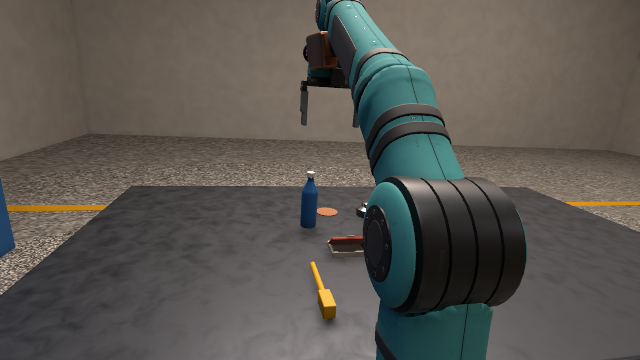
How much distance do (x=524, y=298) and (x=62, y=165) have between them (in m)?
5.82

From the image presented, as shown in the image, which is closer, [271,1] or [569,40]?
[271,1]

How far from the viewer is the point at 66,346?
0.62m

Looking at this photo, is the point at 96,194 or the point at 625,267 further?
the point at 96,194

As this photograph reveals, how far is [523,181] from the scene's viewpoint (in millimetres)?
5558

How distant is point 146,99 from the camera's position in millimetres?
7261

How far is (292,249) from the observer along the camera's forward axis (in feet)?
3.42

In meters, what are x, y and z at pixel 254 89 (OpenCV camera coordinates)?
(-1.543, -2.131, 7.622)

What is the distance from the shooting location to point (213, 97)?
7507mm

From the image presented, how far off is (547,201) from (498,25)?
330.87 inches

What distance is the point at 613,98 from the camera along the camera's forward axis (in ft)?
31.27

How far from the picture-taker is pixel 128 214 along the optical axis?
1220 mm

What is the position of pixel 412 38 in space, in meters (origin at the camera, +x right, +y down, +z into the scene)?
(2.274, -3.479, 7.956)

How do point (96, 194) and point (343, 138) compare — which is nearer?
point (96, 194)

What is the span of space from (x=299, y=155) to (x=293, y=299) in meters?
5.69

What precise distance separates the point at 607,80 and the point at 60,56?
536.02 inches

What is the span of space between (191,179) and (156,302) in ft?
13.08

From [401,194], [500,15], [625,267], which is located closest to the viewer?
[401,194]

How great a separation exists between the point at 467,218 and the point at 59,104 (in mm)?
7939

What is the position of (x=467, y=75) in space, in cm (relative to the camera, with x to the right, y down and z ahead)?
(387.1, -274.3, 849.3)

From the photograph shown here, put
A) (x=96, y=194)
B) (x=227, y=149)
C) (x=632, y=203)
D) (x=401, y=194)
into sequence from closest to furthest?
1. (x=401, y=194)
2. (x=96, y=194)
3. (x=632, y=203)
4. (x=227, y=149)

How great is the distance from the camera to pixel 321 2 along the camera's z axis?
25.00 inches

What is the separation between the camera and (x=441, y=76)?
8371mm
